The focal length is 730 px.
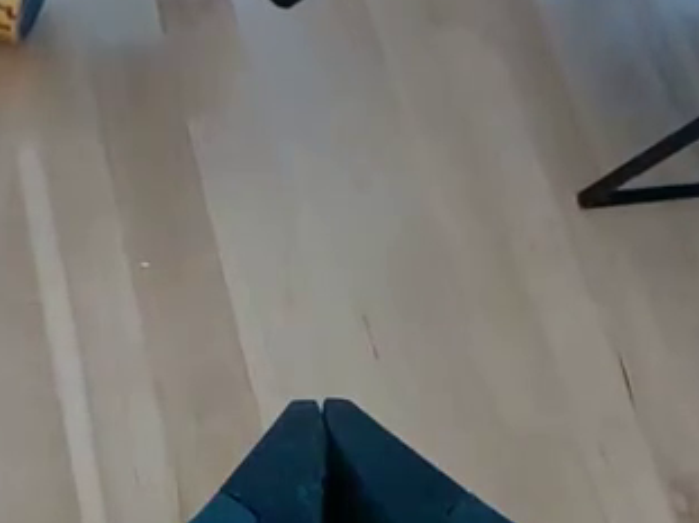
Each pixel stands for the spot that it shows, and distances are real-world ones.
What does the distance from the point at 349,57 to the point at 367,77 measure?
17 millimetres

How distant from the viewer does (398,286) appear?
426 mm

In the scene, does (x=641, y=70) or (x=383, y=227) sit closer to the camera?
(x=383, y=227)

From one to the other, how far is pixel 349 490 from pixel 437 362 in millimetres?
341

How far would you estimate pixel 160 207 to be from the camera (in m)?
0.38

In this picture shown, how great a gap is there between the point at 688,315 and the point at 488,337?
16.1 cm

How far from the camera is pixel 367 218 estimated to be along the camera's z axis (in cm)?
43.4

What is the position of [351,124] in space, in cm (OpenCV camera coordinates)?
(0.0, -8.3, 45.4)

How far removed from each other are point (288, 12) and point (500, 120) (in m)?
0.16

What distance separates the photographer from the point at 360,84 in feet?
1.54

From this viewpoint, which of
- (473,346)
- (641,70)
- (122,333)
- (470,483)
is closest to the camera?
(122,333)

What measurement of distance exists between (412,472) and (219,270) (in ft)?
1.02

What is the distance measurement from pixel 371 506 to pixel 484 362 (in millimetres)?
367

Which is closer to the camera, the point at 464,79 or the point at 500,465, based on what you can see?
the point at 500,465

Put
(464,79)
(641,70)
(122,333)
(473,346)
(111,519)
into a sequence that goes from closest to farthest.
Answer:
1. (111,519)
2. (122,333)
3. (473,346)
4. (464,79)
5. (641,70)

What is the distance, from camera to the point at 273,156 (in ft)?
1.39

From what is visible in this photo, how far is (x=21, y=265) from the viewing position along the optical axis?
338mm

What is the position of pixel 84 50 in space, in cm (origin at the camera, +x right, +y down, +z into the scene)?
(-14.8, -11.8, 39.6)

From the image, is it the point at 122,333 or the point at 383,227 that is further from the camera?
the point at 383,227

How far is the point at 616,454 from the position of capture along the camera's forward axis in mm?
447

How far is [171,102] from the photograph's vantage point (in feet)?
1.34

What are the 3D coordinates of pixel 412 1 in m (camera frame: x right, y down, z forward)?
(0.040, -0.176, 0.514)

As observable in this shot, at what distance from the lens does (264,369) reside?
1.221ft
